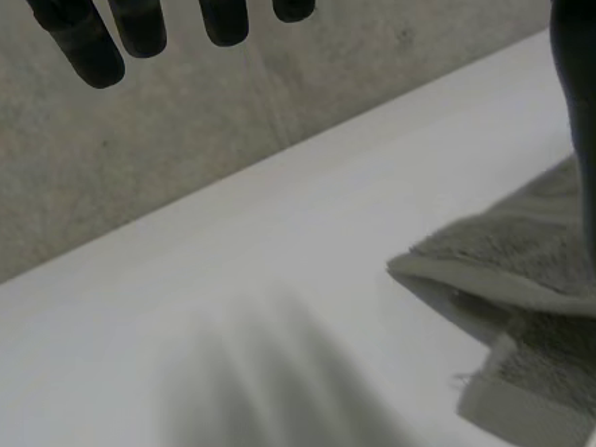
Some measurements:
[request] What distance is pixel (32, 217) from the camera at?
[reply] About 62.6 centimetres
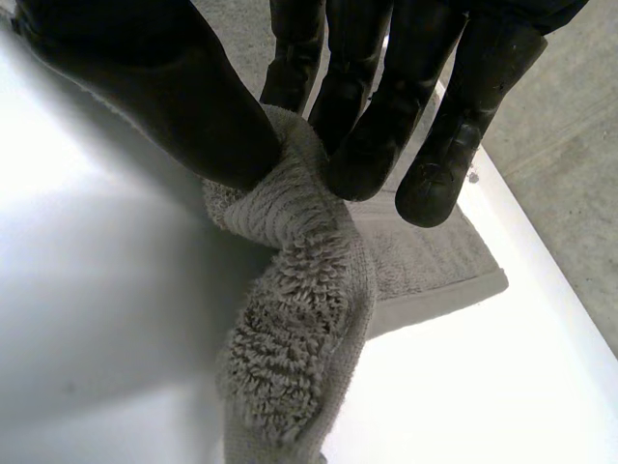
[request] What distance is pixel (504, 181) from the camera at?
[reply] About 65.2 centimetres
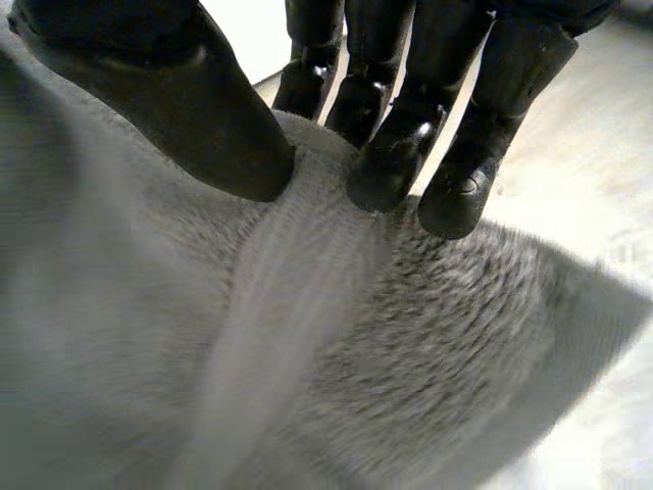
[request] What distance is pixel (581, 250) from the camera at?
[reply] About 66.7 centimetres
